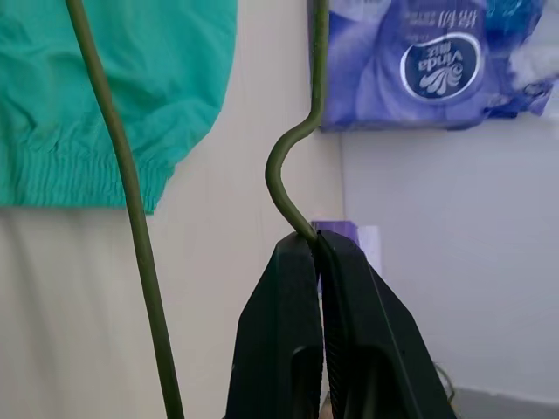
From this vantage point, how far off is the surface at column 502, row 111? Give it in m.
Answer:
0.574 metres.
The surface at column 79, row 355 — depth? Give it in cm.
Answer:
16.7 centimetres.
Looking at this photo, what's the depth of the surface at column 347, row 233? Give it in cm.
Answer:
51.3 centimetres.
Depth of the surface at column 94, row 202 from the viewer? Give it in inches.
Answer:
6.4 inches.
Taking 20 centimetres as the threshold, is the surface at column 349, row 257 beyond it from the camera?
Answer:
No.
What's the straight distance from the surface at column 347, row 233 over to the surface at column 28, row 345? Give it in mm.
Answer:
423 millimetres.
